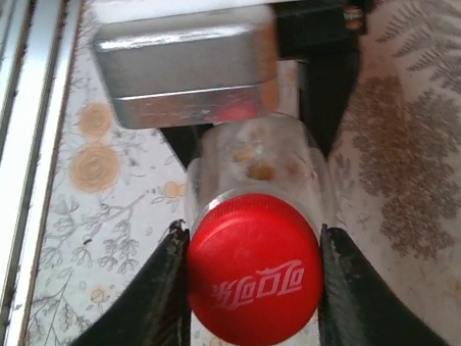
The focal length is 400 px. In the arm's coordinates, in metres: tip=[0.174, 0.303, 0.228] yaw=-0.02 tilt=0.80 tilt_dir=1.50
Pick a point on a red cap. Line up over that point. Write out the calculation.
Red cap: at (254, 285)
Going straight down, the gripper lands at: (250, 250)
Error right in the picture ≈ 0.000 m
Error up in the picture ≈ -0.007 m
Picture right, in the arm's axes = (cos(yaw), sin(yaw)) = (cos(-0.02), sin(-0.02)) = (1.000, -0.020)
Picture up, in the arm's axes = (-sin(yaw), cos(yaw)) = (0.020, 1.000)
Move = error right * picture right + error up * picture up = 0.000 * (1.000, -0.020) + (-0.007) * (0.020, 1.000) = (0.000, -0.007) m
Goal = tip + move = (0.174, 0.303) + (0.000, -0.007) = (0.174, 0.296) m
Distance to move = sqrt(0.000^2 + (-0.007)^2) = 0.007 m
Lined up before moving (within 0.02 m)? 0.007 < 0.02, so yes
